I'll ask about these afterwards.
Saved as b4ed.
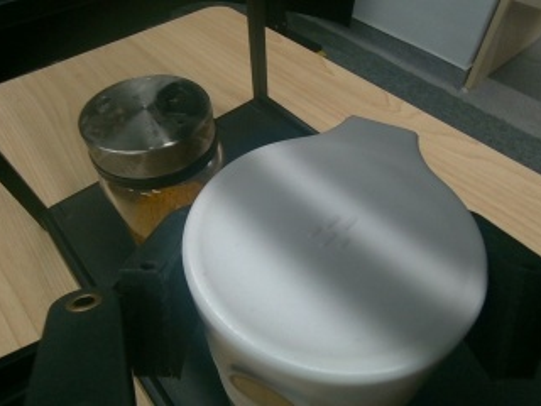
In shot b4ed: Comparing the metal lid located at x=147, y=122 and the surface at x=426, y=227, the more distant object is the metal lid located at x=147, y=122.
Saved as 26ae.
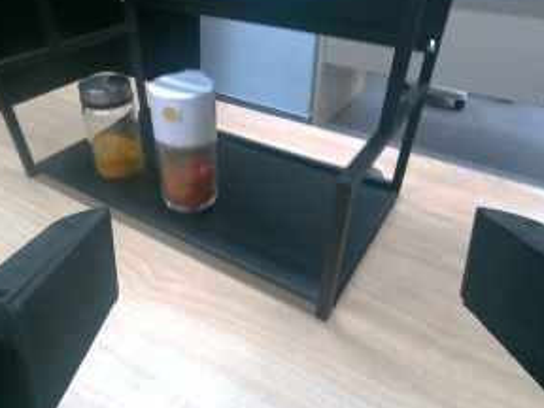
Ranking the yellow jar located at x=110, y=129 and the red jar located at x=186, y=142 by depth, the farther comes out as the yellow jar.
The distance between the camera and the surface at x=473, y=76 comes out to 1347 mm.
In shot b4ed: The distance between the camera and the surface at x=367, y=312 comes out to 63 mm.
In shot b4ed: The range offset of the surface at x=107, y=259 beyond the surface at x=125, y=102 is 69 mm.
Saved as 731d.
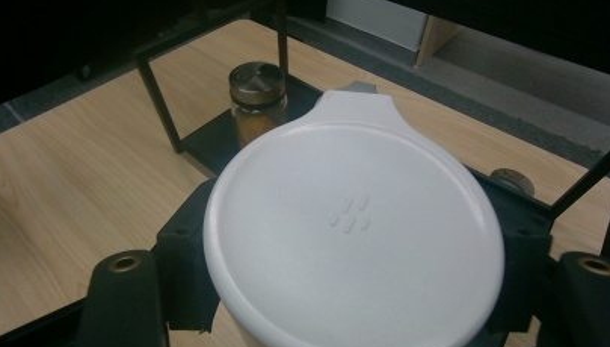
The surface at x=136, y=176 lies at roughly 405 mm from the camera.
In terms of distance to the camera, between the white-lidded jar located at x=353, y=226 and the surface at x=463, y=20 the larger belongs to the surface at x=463, y=20.
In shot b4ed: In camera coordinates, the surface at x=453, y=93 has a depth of 1415 mm.
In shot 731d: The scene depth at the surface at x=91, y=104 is 495 mm.
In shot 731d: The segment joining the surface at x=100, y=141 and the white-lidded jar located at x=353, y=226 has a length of 472 mm.
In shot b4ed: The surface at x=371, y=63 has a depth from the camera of 1556 mm.
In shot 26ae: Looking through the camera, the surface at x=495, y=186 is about 482 mm away.
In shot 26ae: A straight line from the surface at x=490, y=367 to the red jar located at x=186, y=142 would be 292 mm long.
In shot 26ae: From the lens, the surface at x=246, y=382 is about 283 mm away.
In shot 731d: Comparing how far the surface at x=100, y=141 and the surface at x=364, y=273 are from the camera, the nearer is the surface at x=364, y=273.
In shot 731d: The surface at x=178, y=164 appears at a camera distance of 420 mm.
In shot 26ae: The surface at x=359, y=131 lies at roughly 1959 mm from the camera.
